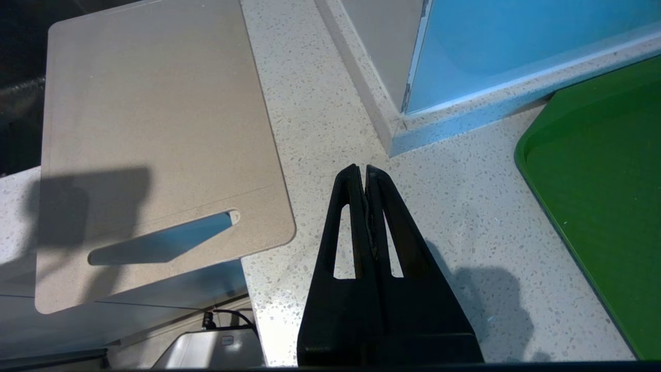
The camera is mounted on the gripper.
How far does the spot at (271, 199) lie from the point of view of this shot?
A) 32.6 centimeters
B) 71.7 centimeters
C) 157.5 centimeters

A) 32.6 centimeters

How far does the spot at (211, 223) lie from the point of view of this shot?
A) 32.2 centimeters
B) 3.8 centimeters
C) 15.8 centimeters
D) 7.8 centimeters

A) 32.2 centimeters

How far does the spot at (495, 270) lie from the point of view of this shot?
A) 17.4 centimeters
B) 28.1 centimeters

B) 28.1 centimeters

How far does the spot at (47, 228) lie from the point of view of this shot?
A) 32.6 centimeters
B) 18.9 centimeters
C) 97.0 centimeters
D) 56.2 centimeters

A) 32.6 centimeters

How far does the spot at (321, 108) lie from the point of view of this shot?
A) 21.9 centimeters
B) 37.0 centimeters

B) 37.0 centimeters

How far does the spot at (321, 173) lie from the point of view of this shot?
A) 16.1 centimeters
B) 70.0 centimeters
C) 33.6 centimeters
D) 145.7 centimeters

C) 33.6 centimeters

